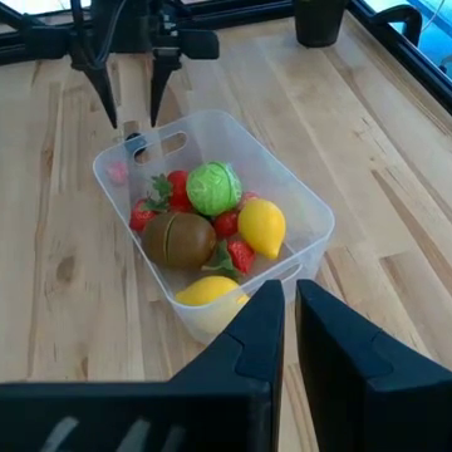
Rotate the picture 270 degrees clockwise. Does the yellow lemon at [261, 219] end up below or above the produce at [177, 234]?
above
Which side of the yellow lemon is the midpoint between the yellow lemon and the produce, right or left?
left
